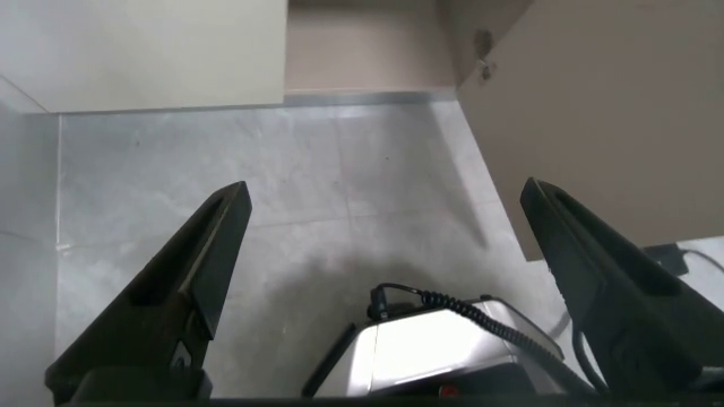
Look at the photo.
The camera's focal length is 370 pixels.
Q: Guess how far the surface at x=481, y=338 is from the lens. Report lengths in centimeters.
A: 56
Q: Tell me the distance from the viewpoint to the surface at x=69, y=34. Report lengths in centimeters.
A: 45
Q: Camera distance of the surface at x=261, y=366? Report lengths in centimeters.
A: 70
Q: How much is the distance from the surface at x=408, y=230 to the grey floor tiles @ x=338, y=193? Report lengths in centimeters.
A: 18
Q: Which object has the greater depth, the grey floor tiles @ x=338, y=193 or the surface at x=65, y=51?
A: grey floor tiles @ x=338, y=193
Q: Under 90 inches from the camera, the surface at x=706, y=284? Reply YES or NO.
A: YES
